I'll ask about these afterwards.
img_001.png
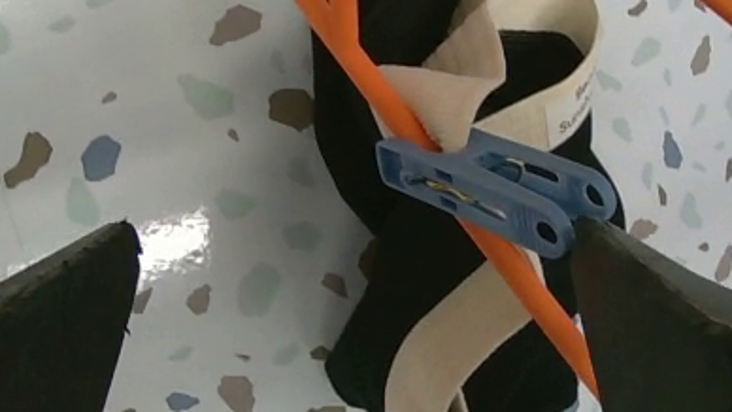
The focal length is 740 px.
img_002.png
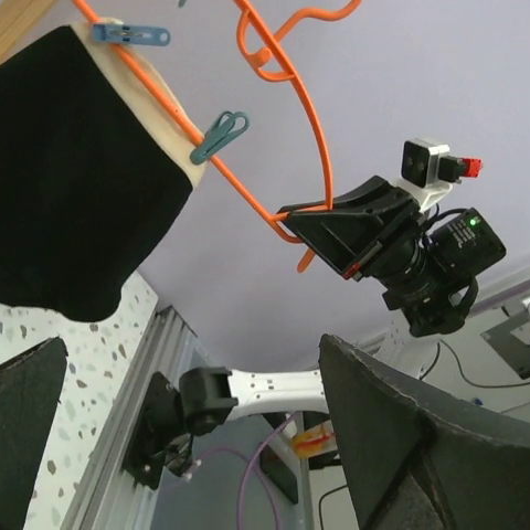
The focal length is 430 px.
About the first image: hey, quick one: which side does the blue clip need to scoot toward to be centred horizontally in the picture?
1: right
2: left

2

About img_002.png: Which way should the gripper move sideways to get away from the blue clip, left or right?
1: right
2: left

1

